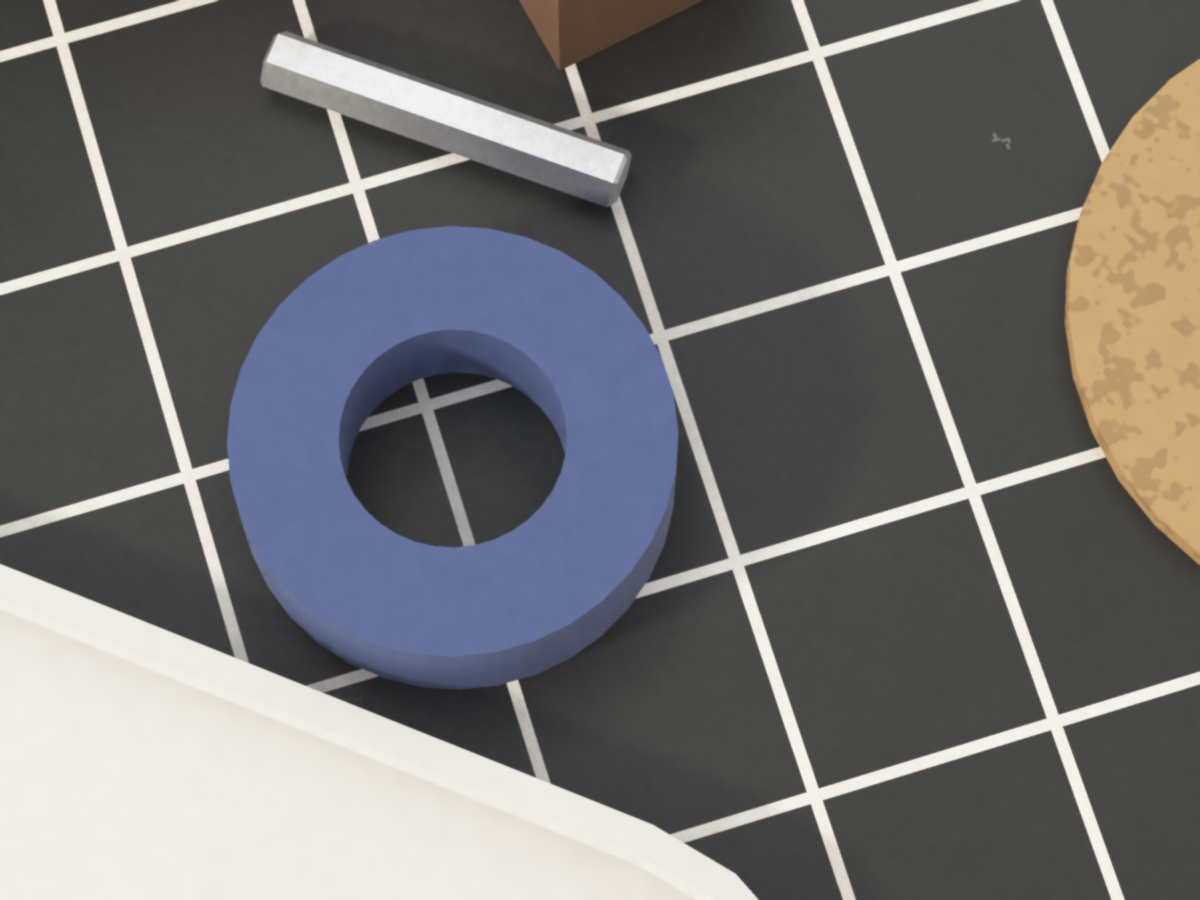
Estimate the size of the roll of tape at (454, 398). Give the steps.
True size ≈ 6.5 cm
Opposite edges: (438, 687), (465, 227)
Size in the image = √((465 - 438)² + (687 - 227)²) = 461 px
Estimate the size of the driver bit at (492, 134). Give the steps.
True size ≈ 5.6 cm
Opposite edges: (266, 55), (624, 181)
Size in the image = √((624 - 266)² + (181 - 55)²) = 380 px
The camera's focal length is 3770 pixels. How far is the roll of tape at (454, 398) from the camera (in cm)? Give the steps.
Depth = focal length × true size / size in the image = 3770 × 6.5 / 461 = 53.2 cm
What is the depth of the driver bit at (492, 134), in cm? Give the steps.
Depth = focal length × true size / size in the image = 3770 × 5.6 / 380 = 55.6 cm
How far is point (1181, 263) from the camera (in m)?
0.551
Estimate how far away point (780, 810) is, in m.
0.531
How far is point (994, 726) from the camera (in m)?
0.535
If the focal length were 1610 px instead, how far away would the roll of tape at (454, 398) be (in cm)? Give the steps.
Depth = focal length × true size / size in the image = 1610 × 6.5 / 461 = 22.7 cm
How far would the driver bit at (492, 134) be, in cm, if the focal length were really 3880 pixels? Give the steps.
Depth = focal length × true size / size in the image = 3880 × 5.6 / 380 = 57.2 cm
